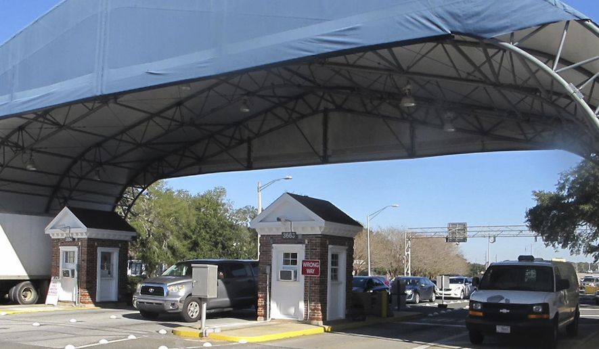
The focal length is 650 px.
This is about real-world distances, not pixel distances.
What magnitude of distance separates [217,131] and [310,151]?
422cm

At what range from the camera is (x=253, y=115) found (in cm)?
2744

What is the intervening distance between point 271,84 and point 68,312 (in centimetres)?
1091

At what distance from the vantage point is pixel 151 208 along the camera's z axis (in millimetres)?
49281

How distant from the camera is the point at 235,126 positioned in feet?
93.1

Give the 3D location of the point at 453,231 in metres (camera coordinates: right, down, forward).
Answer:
(15.72, 5.85, 66.19)

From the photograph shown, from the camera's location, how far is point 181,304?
19469 millimetres

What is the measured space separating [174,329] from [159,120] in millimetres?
10798

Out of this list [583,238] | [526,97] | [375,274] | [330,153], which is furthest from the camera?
[375,274]

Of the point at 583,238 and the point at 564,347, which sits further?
the point at 583,238

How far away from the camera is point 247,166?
2978 centimetres

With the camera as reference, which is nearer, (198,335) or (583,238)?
(198,335)

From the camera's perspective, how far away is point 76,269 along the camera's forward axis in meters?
25.8

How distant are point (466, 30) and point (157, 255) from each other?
130 feet

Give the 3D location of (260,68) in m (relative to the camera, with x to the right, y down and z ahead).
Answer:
(-0.89, -2.46, 14.99)

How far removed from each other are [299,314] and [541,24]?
10979mm

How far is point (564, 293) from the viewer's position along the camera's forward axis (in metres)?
16.1

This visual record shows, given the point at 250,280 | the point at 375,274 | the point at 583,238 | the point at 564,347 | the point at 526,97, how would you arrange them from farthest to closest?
the point at 375,274 > the point at 583,238 > the point at 250,280 > the point at 526,97 > the point at 564,347

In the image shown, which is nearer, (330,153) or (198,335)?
(198,335)

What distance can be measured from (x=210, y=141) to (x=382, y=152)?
841 centimetres

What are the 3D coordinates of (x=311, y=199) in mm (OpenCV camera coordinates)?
(362, 778, 20375)

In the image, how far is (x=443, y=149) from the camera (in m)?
24.8

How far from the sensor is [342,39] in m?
13.6
